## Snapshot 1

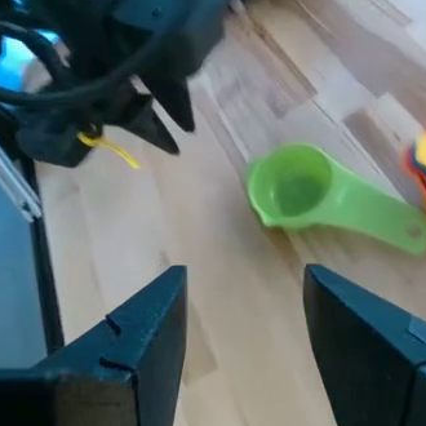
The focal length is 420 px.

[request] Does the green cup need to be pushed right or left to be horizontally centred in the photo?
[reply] left
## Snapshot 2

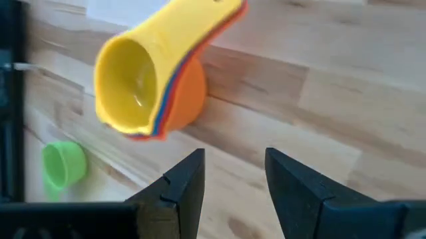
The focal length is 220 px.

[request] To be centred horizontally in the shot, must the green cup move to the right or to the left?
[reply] right
